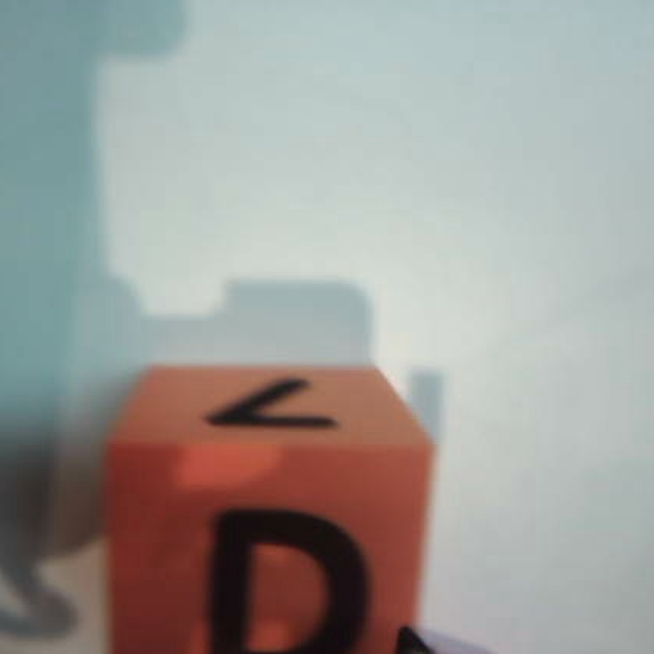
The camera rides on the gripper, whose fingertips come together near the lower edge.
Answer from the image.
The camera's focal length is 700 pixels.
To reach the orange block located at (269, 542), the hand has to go right.
